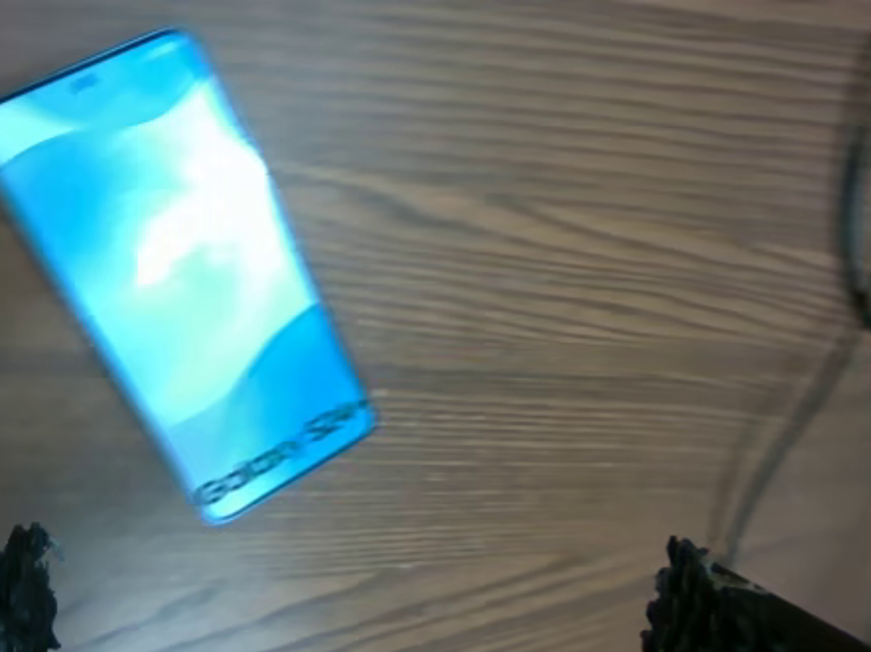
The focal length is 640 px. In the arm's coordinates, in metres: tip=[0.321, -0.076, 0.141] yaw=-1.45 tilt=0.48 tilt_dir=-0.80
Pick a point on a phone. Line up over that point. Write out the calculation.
Phone: at (115, 154)
Where the gripper would land: (203, 387)
Error right in the image ≈ -0.025 m
Error up in the image ≈ 0.077 m
Image right, in the arm's axes = (cos(yaw), sin(yaw)) = (cos(-1.45), sin(-1.45)) = (0.121, -0.993)
Image up, in the arm's axes = (-sin(yaw), cos(yaw)) = (0.993, 0.121)
Move = error right * image right + error up * image up = -0.025 * (0.121, -0.993) + 0.077 * (0.993, 0.121) = (0.073, 0.034) m
New position = tip + move = (0.321, -0.076) + (0.073, 0.034) = (0.394, -0.042) m
Distance to move = sqrt(0.073^2 + 0.034^2) = 0.081 m
Lined up before the move (within 0.02 m)? 0.081 >= 0.02, so no
